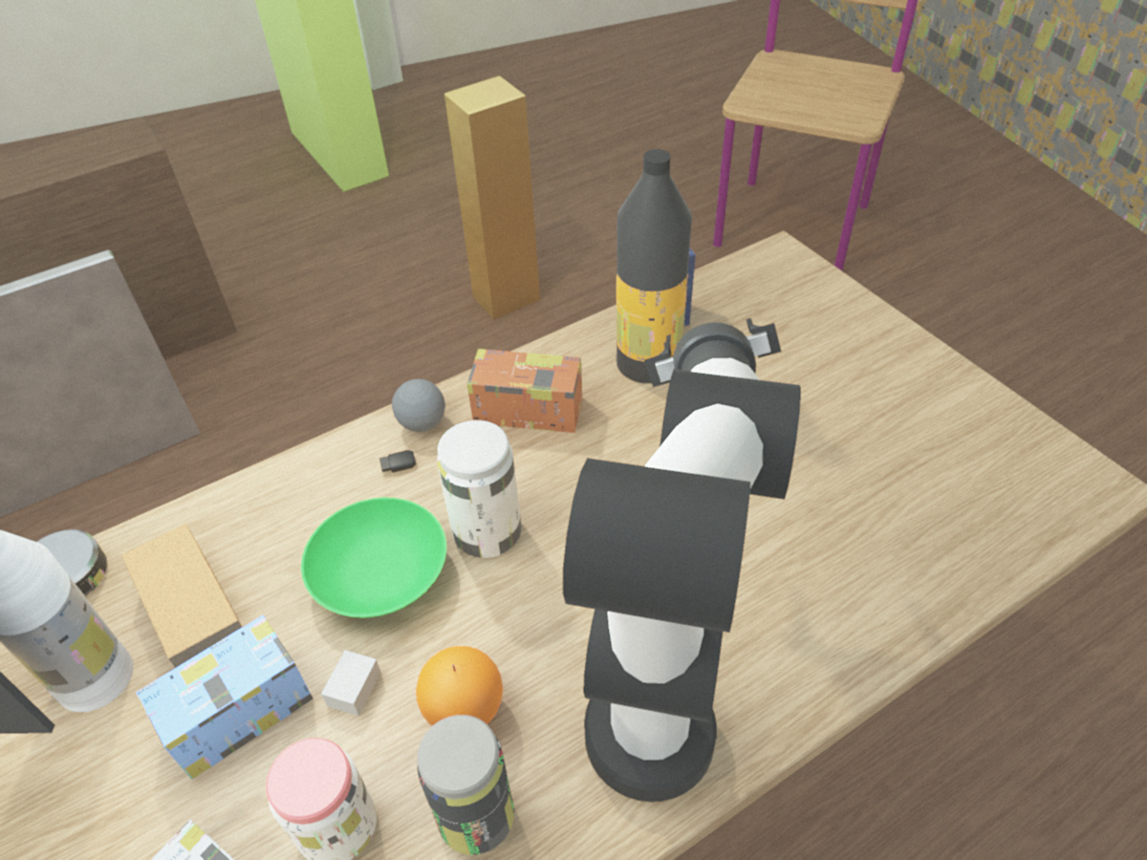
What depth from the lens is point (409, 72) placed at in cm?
372.8

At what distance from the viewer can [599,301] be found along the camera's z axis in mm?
2669

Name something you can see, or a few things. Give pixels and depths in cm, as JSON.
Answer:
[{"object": "box", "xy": [225, 697], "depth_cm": 82.7}]

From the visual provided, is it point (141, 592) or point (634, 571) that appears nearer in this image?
point (634, 571)

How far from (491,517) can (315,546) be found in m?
0.206

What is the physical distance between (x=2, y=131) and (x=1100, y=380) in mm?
3828

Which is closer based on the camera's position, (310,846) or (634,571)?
(634,571)

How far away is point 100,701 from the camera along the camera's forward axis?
0.899 metres

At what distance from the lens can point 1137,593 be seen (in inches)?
76.29

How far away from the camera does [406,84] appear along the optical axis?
3.653 meters

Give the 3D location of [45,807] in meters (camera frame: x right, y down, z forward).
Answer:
(-0.492, 0.352, 0.837)

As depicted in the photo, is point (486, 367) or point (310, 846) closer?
point (310, 846)

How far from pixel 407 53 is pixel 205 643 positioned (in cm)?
338.3

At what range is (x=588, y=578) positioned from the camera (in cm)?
53.3

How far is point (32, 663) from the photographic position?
2.721 ft

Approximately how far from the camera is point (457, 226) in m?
2.954

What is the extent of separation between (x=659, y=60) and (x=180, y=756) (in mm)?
3515

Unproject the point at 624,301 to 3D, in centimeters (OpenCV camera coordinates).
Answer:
(6.4, -16.0, 111.9)
